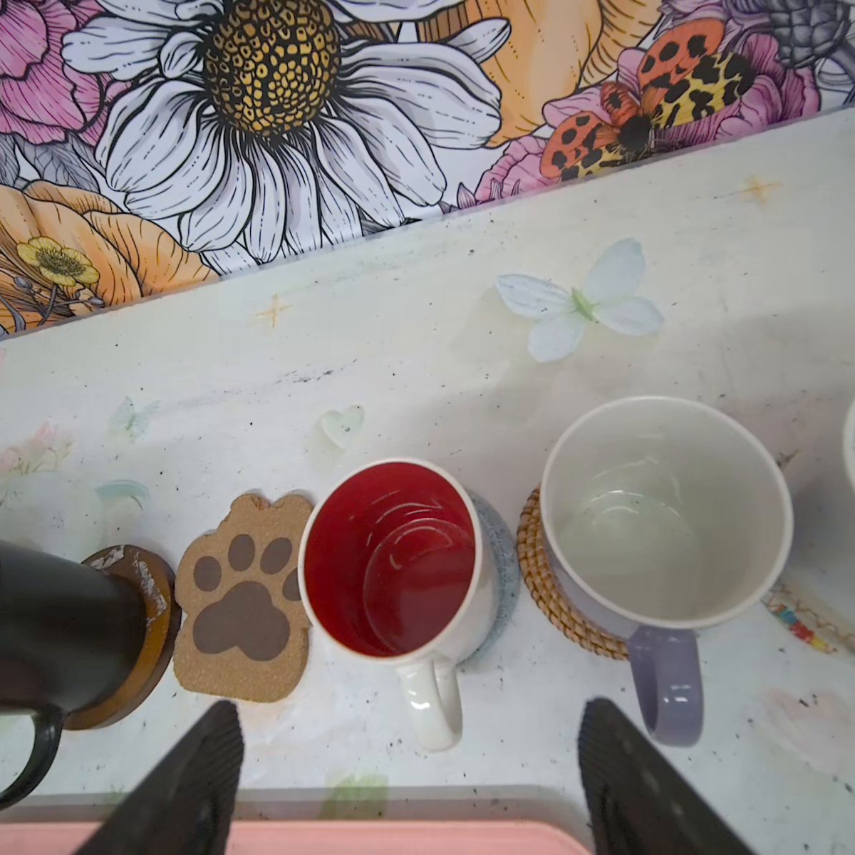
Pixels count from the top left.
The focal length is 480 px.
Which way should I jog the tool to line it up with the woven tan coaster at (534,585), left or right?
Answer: right
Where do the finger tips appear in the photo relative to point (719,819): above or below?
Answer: above
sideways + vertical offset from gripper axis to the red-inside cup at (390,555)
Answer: 0.014 m left, 0.093 m down
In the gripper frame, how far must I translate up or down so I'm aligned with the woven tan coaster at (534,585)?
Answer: 0.095 m down
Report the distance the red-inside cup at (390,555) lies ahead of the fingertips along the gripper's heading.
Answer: 0.165 m
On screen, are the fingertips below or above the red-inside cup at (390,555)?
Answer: below
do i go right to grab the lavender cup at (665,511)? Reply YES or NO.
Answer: YES
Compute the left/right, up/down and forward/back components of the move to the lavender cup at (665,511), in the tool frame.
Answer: 0.133 m right, 0.054 m down, 0.151 m forward
